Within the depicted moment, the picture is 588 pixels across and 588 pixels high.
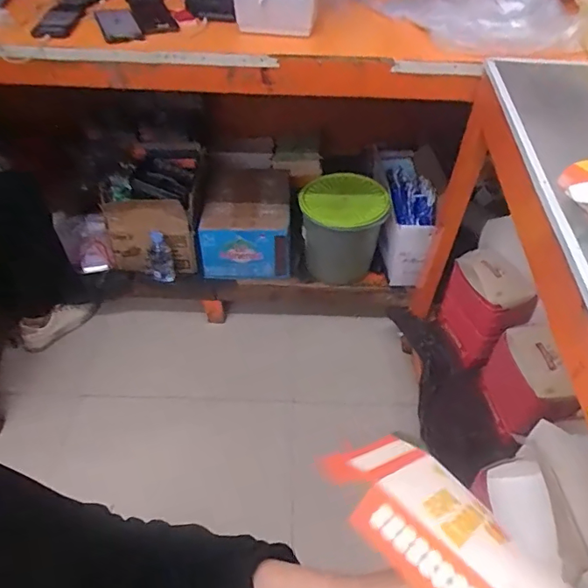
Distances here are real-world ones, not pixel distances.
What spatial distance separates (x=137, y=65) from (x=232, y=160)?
75.7cm

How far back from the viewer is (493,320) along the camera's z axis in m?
1.18

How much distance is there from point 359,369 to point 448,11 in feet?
2.96

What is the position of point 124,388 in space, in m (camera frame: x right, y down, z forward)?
(-0.484, 0.269, 1.429)

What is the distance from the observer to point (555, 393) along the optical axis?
96.4 cm

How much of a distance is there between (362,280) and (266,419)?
0.48m

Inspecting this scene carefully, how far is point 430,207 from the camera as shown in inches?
53.67

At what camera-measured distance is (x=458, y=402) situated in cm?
123.0

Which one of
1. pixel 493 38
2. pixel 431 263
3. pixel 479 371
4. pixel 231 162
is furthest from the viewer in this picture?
pixel 231 162

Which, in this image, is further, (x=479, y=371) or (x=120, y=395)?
(x=120, y=395)

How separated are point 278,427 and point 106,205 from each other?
760 mm

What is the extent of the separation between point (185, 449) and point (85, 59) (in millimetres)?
988

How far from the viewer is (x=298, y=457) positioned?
1355 mm

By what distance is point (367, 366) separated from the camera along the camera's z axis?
4.600 feet

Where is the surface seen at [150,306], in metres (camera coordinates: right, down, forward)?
(-0.427, 0.038, 1.491)

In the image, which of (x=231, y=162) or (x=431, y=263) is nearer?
(x=431, y=263)

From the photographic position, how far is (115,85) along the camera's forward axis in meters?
1.00

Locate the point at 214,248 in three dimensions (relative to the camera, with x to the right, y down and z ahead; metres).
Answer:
(-0.218, -0.124, 1.373)

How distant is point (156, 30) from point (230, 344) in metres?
0.83

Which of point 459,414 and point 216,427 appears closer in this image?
point 459,414

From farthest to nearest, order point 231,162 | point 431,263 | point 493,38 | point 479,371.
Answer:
point 231,162 → point 431,263 → point 479,371 → point 493,38

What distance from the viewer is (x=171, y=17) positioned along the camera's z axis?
3.516 feet

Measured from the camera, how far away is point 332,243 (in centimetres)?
138.6
